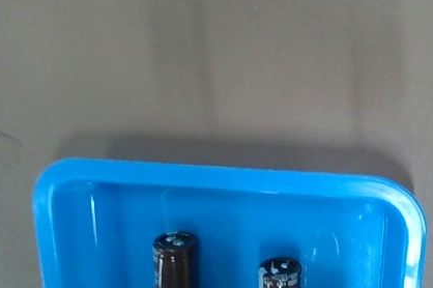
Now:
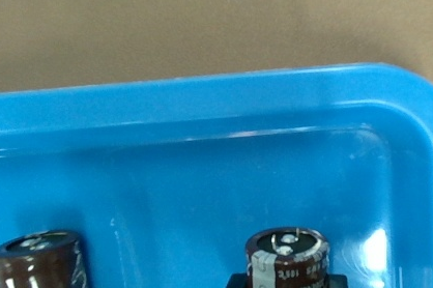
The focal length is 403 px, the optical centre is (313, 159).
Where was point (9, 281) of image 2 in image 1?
[161, 260]
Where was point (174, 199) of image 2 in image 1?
[254, 224]
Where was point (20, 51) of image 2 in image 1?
[176, 128]
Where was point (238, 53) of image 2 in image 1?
[303, 146]
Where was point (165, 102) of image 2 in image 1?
[263, 181]
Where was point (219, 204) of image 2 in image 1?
[279, 231]
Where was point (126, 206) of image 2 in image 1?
[225, 224]
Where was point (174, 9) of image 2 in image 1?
[269, 116]
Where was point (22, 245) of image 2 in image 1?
[167, 239]
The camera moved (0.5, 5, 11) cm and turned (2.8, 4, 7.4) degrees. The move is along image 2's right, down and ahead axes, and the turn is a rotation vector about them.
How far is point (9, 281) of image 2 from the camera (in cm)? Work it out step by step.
In image 1: (161, 260)
Lens distortion: small
Corrected for the turn = (161, 260) rotated by (-2.8, -4, -7.4) degrees = (142, 306)
Parallax in x = 142 - 9 = 133 px
Pixels from centre = 142 - 313 = -171 px
Depth = (focal length × move right - pixels from centre × move ahead) / parallax = (403 × 0.5 - (-171) × 11) / 133 = (201.5 - (-1881)) / 133 = 2082.5 / 133 = 15.7 cm
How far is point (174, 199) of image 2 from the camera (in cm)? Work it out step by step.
In image 1: (254, 224)
Lens distortion: small
Corrected for the turn = (254, 224) rotated by (-2.8, -4, -7.4) degrees = (235, 254)
Parallax in x = 235 - 174 = 61 px
Pixels from centre = 235 - 313 = -78 px
Depth = (focal length × move right - pixels from centre × move ahead) / parallax = (403 × 0.5 - (-78) × 11) / 61 = (201.5 - (-858)) / 61 = 1059.5 / 61 = 17.4 cm
